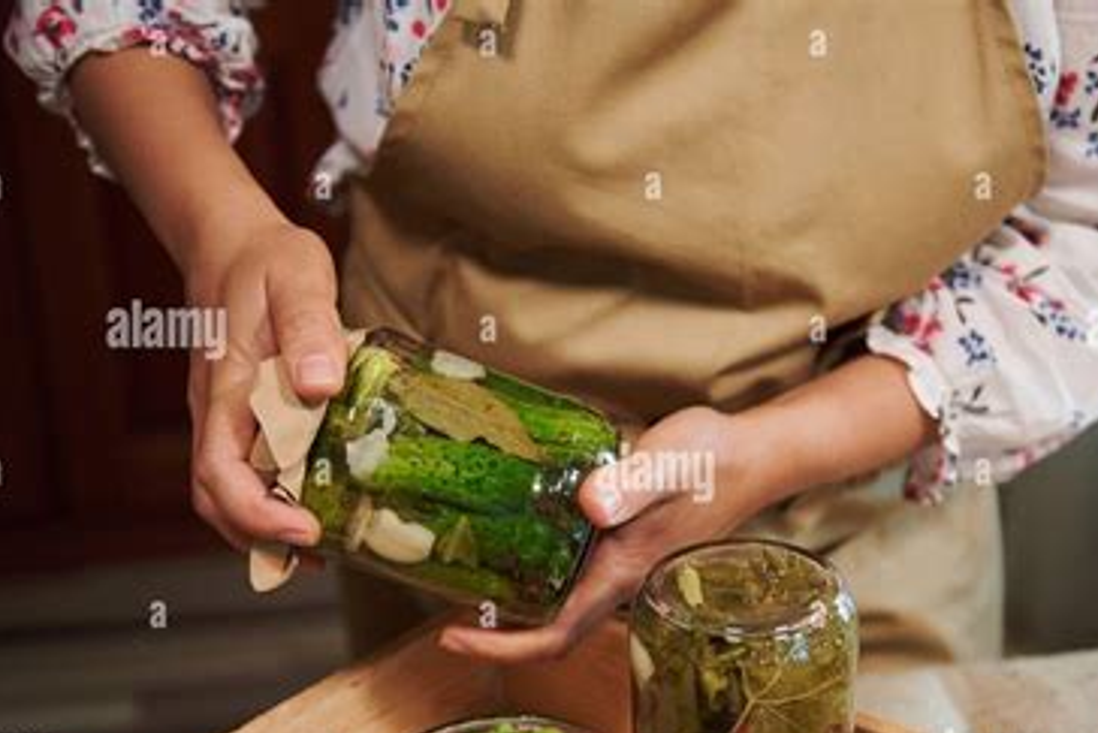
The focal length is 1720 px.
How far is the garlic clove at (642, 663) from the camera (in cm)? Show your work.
Endpoints: (635, 633), (644, 684)
True size: about 2.2 cm
Size in pixels = sqrt((644 - 635)^2 + (684 - 633)^2) = 52 px
Depth = focal length * true size / size in pixels = 1720 * 2.2 / 52 = 72.8 cm
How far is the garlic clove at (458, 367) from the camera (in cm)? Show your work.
Endpoints: (431, 359), (484, 377)
True size: about 2.4 cm
Size in pixels = sqrt((484 - 431)^2 + (377 - 359)^2) = 56 px
Depth = focal length * true size / size in pixels = 1720 * 2.4 / 56 = 73.7 cm
